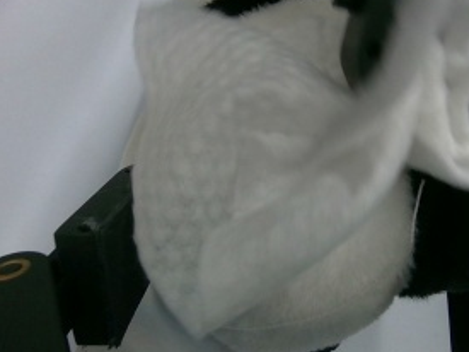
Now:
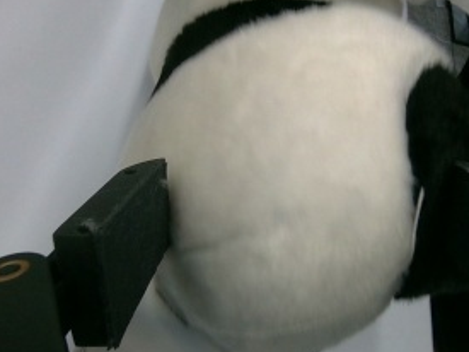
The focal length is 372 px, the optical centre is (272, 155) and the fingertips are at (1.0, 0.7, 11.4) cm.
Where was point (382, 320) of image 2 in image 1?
[389, 319]
